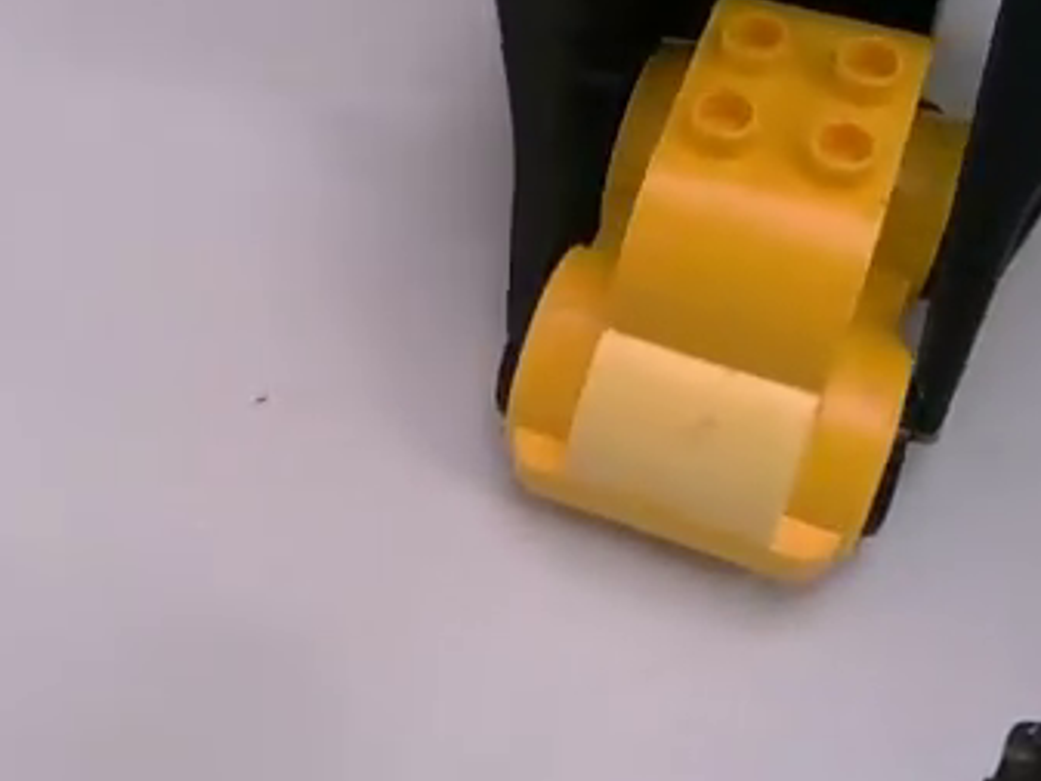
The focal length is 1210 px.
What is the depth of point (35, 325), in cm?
23.1
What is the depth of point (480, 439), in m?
0.210
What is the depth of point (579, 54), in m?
0.189
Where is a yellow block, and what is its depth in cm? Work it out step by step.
Location: (715, 368)
Edges: (659, 536), (842, 18)
Span in the image = √((842 - 659)² + (536 - 18)²) = 549 px
Physical span ≈ 8.0 cm
Distance = focal length × physical span / span in the image = 1210 × 8.0 / 549 = 17.6 cm
